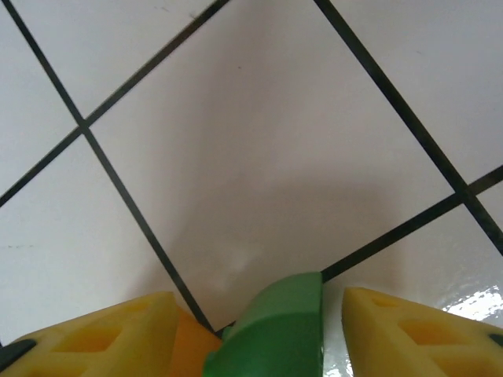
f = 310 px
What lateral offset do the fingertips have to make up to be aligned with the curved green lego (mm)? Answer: right: 4
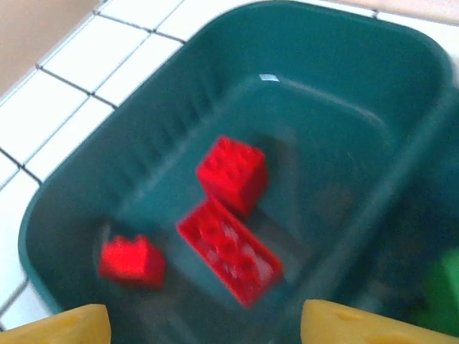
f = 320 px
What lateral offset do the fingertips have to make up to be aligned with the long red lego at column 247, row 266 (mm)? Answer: right: 27
